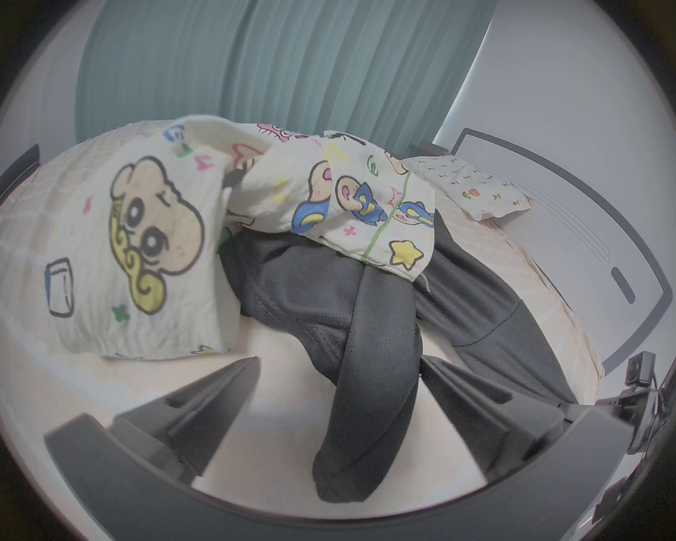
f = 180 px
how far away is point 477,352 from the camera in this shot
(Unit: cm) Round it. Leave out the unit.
11
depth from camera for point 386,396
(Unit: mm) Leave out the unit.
66
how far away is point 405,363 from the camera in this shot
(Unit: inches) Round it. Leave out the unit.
3
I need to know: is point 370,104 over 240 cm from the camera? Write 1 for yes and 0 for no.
0
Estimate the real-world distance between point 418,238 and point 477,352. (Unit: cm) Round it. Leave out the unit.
10
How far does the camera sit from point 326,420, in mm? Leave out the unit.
75
